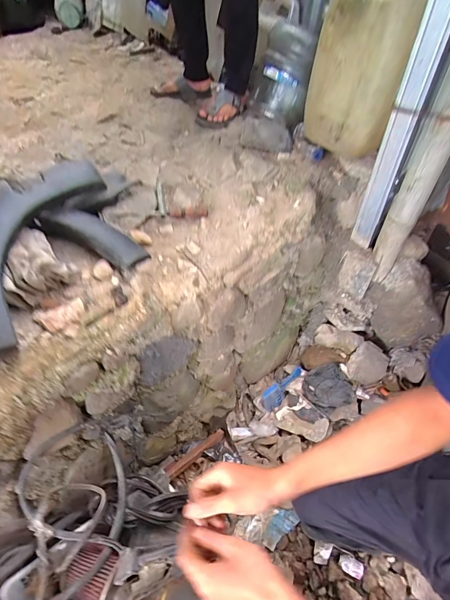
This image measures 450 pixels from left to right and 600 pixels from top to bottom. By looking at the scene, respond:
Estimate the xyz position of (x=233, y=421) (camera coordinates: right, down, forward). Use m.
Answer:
(0.034, 0.504, 1.297)

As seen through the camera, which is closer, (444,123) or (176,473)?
(444,123)

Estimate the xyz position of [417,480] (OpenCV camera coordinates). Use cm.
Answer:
(32.4, 30.5, 52.0)

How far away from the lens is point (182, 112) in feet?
4.826

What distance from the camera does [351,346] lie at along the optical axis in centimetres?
138.9

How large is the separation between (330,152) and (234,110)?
1.399ft

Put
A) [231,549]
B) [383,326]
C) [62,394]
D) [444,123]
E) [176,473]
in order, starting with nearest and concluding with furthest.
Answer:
[231,549] < [62,394] < [444,123] < [176,473] < [383,326]

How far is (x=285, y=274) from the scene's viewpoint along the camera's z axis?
3.776ft

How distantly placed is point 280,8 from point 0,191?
1.183 m

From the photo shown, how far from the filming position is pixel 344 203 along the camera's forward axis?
3.965ft

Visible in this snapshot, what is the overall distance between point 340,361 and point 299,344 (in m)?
0.187

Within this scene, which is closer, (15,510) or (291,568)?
(15,510)

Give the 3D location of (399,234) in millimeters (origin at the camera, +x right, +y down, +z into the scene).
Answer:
(562, -202, 1093)

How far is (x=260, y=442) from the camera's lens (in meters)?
1.238

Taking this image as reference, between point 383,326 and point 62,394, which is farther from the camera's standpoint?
point 383,326

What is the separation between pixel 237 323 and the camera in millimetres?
1091

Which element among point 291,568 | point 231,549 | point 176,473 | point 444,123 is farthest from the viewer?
point 176,473

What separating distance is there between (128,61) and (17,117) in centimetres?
65.5

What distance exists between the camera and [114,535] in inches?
28.85

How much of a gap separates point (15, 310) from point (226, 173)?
0.782 metres

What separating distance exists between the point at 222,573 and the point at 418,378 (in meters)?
1.286

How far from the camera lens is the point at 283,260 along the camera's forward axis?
1111mm

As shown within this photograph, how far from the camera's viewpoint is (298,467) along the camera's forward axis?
15.61 inches
